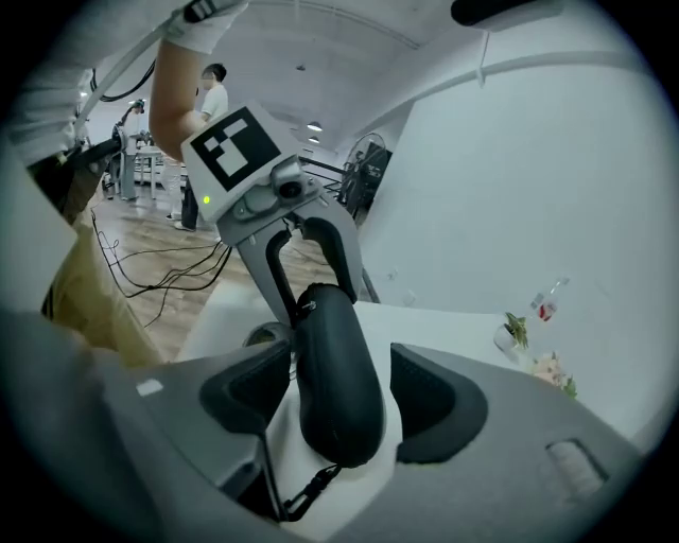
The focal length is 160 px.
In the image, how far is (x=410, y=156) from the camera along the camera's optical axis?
1.279 metres

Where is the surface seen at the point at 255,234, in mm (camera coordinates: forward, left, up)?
(133, 75, 28)

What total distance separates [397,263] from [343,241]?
1.203 metres

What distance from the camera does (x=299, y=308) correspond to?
5.56 inches

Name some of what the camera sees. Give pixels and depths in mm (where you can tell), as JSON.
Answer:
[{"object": "case", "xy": [337, 382], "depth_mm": 73}, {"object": "short black cord", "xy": [313, 490]}]

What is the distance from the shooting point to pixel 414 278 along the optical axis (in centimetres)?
104.4

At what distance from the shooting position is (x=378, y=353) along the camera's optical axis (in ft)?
0.601

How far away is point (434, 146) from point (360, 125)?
277.9 cm

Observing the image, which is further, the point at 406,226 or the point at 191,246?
the point at 191,246

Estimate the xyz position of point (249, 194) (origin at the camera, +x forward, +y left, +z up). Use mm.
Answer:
(122, 78, 62)

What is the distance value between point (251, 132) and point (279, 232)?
0.088m

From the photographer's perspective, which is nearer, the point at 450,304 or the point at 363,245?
the point at 450,304

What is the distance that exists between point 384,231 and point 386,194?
441mm

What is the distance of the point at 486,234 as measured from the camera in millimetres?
599

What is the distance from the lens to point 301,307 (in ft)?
0.457

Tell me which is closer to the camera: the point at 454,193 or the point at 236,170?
the point at 236,170

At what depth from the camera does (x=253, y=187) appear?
0.391ft

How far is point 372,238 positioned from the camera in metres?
1.763
